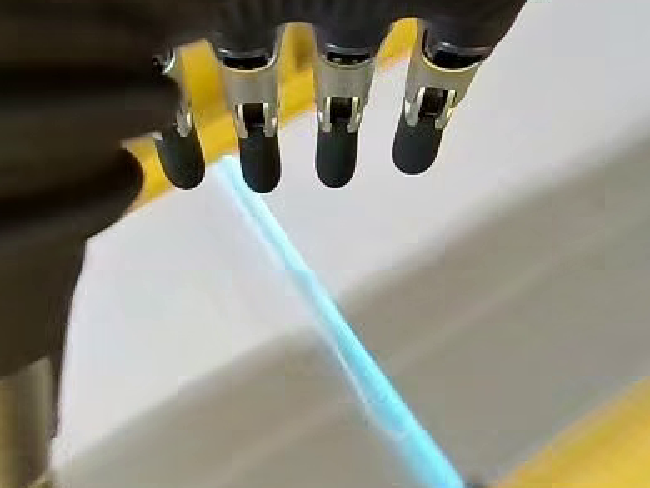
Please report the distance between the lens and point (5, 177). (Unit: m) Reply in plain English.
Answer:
Measured from the camera, point (5, 177) is 0.086 metres away.
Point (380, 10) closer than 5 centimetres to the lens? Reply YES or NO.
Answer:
NO
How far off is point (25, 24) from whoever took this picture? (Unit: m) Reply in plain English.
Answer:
The depth of point (25, 24) is 0.075 metres.
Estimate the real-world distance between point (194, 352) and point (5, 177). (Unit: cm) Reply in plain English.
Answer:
Going straight from point (194, 352) to point (5, 177) covers 66.6 centimetres.
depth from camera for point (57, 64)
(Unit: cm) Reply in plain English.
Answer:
Point (57, 64) sits 8.1 centimetres from the camera.
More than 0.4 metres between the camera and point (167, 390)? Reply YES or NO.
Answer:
YES
